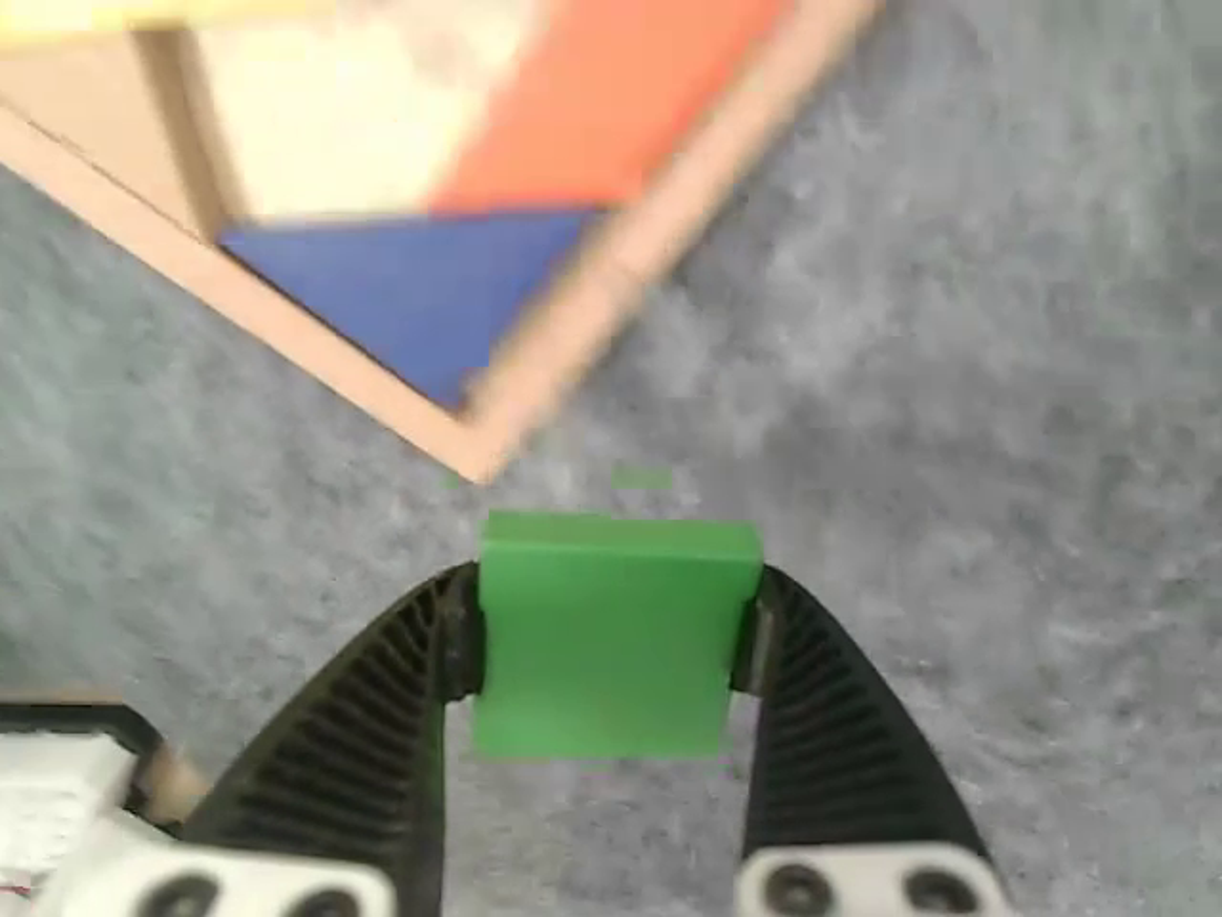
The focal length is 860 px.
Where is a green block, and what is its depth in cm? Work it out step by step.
Location: (613, 616)
Edges: (487, 633), (735, 642)
Apparent span = √((735 − 487)² + (642 − 633)²) = 248 px
Physical span ≈ 3.6 cm
Distance from the camera = focal length × physical span ÷ apparent span = 860 × 3.6 ÷ 248 = 12.5 cm
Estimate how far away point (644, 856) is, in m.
0.235
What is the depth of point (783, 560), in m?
0.185
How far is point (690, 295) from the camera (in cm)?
15.8
